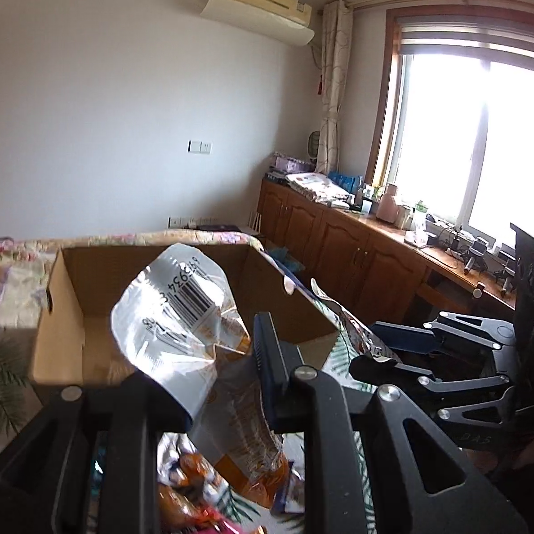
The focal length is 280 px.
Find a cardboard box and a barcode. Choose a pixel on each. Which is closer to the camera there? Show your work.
Cardboard box: pixel (76, 350), depth ≈ 29.5 cm
Barcode: pixel (191, 303), depth ≈ 9.1 cm
Comparison: 9.1 < 29.5
Answer: barcode
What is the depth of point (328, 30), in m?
1.588
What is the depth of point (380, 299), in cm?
129.6
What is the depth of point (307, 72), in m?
1.979
